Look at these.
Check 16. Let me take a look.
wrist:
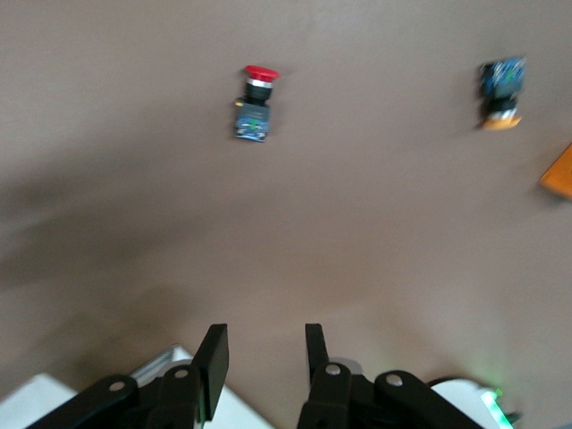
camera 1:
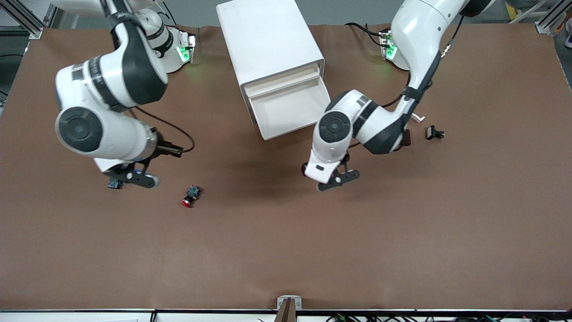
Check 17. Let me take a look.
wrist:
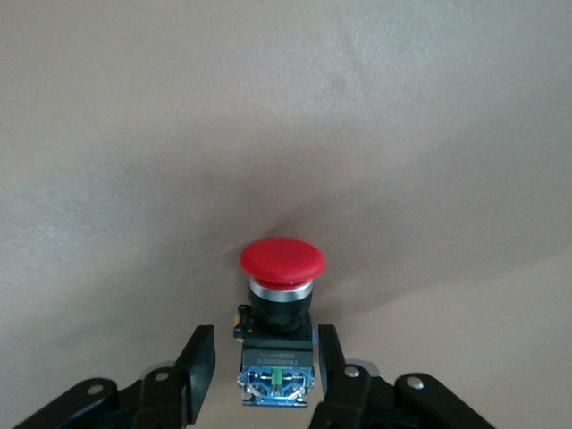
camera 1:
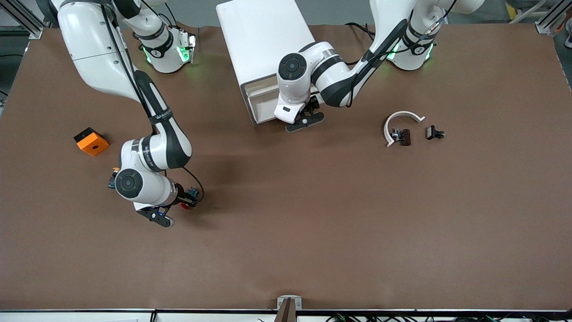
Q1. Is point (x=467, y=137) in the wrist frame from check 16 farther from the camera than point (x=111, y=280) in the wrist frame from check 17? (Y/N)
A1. Y

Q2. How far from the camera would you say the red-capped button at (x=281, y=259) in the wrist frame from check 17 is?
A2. 158 mm

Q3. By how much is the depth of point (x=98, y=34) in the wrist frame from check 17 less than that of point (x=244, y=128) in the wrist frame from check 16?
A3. 238 mm

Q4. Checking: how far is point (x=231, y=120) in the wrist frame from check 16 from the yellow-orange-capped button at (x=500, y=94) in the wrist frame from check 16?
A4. 322 mm

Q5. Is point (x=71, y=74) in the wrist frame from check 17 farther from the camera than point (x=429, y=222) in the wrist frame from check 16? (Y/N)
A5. N

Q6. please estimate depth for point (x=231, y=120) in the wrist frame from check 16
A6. 407 mm

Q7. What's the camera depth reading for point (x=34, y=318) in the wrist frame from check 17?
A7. 186 mm

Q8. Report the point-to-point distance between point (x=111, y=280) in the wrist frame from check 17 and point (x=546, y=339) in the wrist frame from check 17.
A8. 242 mm

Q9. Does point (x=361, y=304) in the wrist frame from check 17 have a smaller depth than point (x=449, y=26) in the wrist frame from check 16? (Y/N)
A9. Y

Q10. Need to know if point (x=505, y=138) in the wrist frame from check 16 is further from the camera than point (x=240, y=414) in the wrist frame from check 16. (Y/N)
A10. N

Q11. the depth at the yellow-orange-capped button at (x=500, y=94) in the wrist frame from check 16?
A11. 410 mm

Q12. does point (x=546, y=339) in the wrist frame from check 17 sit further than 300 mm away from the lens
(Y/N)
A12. N

